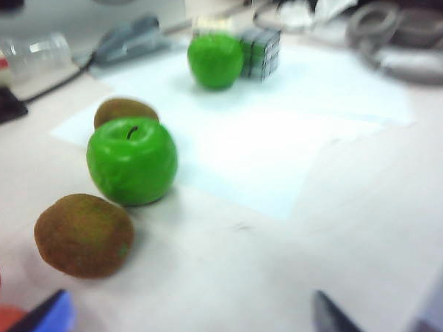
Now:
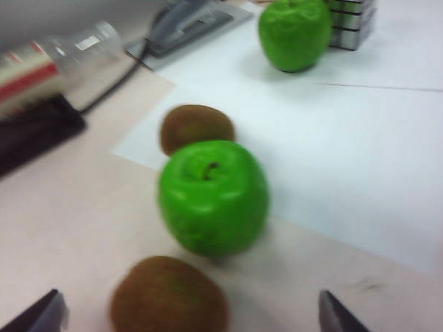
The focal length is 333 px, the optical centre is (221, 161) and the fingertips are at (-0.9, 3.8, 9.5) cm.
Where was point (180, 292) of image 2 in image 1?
[98, 211]
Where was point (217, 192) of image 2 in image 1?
[136, 147]
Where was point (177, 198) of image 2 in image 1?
[103, 150]
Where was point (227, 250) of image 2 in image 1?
[140, 199]
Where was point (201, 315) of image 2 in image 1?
[113, 226]
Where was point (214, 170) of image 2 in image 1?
[135, 132]
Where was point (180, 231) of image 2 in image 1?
[102, 175]
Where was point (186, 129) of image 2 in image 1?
[118, 112]
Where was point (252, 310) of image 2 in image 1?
[154, 242]
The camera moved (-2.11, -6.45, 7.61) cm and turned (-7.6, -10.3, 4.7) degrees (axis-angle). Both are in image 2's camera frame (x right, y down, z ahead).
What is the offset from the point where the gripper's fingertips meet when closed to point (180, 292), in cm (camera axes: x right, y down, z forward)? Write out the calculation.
Same point in image 1: (98, 211)
Lens distortion: small
With the camera's turn undone = (98, 211) rotated by (7.6, 10.3, -4.7) degrees = (166, 172)
Disparity in y = 172 − 292 = -120 px
Pixels from centre = 172 − 161 = 11 px
Depth = (focal length × move down − pixels from centre × move ahead) ÷ disparity = (333 × (-6.45) − 11 × 7.61) ÷ (-120) = (-2147.85 − 83.71) ÷ (-120) = -2231.56 ÷ (-120) = 18.6 cm
Right of the camera = (x − centre x) × depth ÷ focal length = (180 − 221) × 18.6 ÷ 333 = -2.3 cm
Down from the camera = (y − centre y) × depth ÷ focal length = (292 − 161) × 18.6 ÷ 333 = 7.3 cm
Offset = (right, down, depth) − fingertips = (-2.3, 7.3, 18.6) − (-0.9, 3.8, 9.5) = (-1.4, 3.5, 9.1) cm
Between the fingers? no
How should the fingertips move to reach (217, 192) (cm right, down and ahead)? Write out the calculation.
Same point in image 1: (136, 147)
Lens distortion: small
With the camera's turn undone = (136, 147) rotated by (7.6, 10.3, -4.7) degrees = (194, 108)
Disparity in y = 108 − 192 = -84 px
Pixels from centre = 108 − 161 = -53 px
Depth = (focal length × move down − pixels from centre × move ahead) ÷ disparity = (333 × (-6.45) − (-53) × 7.61) ÷ (-84) = (-2147.85 − (-403.33)) ÷ (-84) = -1744.52 ÷ (-84) = 20.8 cm
Right of the camera = (x − centre x) × depth ÷ focal length = (217 − 221) × 20.8 ÷ 333 = -0.2 cm
Down from the camera = (y − centre y) × depth ÷ focal length = (192 − 161) × 20.8 ÷ 333 = 1.9 cm
Offset = (right, down, depth) − fingertips = (-0.2, 1.9, 20.8) − (-0.9, 3.8, 9.5) = (0.7, -1.9, 11.3) cm
Between the fingers? no
